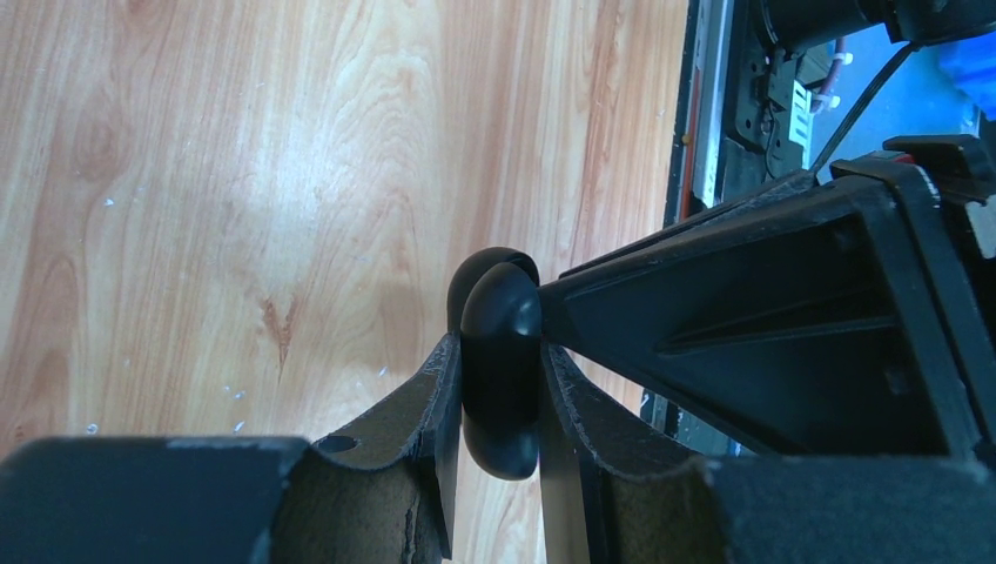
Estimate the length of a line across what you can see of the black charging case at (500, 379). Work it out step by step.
Real span ≈ 6.0 cm
Opposite edges: (500, 263), (500, 478)
Span in pixels = 478 − 263 = 215 px
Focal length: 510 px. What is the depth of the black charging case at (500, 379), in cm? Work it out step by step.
Depth = focal length × real span ÷ span in pixels = 510 × 6.0 ÷ 215 = 14.2 cm
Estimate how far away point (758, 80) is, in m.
0.352
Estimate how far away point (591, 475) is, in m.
0.062
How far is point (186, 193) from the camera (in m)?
0.165
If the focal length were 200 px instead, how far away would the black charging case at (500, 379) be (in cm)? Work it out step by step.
Depth = focal length × real span ÷ span in pixels = 200 × 6.0 ÷ 215 = 5.6 cm
